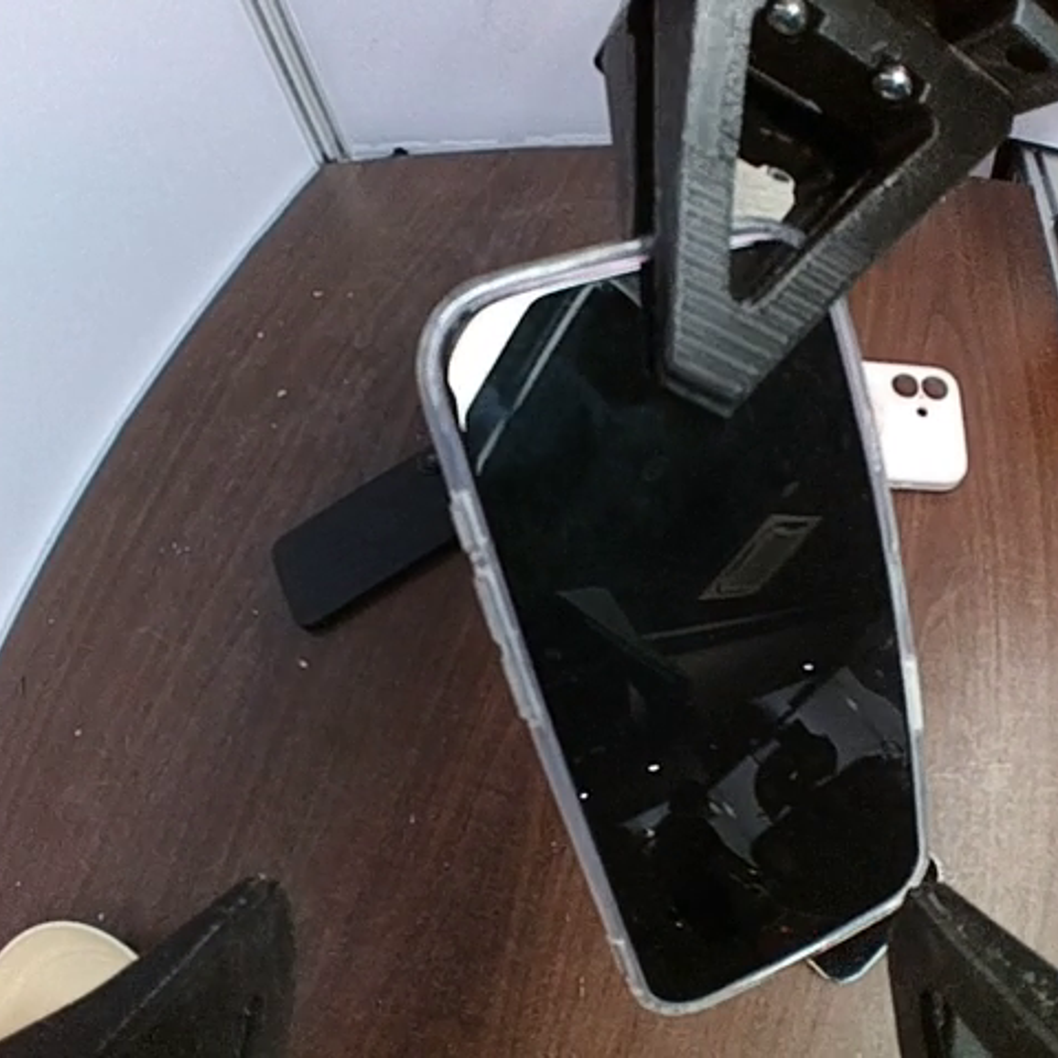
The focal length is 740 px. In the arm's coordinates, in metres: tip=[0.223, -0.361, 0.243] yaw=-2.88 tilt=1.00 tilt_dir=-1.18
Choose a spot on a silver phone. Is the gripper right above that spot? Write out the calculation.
Silver phone: pixel (691, 585)
Where the gripper would land: (638, 947)
Gap right in the image ≈ 0.015 m
Gap up in the image ≈ 0.056 m
Image right, in the arm's axes = (cos(yaw), sin(yaw)) = (cos(-2.88), sin(-2.88)) = (-0.966, -0.259)
Image up, in the arm's axes = (-sin(yaw), cos(yaw)) = (0.259, -0.966)
Move = gap right * image right + gap up * image up = 0.015 * (-0.966, -0.259) + 0.056 * (0.259, -0.966) = (0.000, -0.058) m
Target = tip + move = (0.223, -0.361) + (0.000, -0.058) = (0.223, -0.419) m
Distance to move = sqrt(0.000^2 + (-0.058)^2) = 0.058 m
Lined up (within 0.02 m)? 0.058 >= 0.02, so no
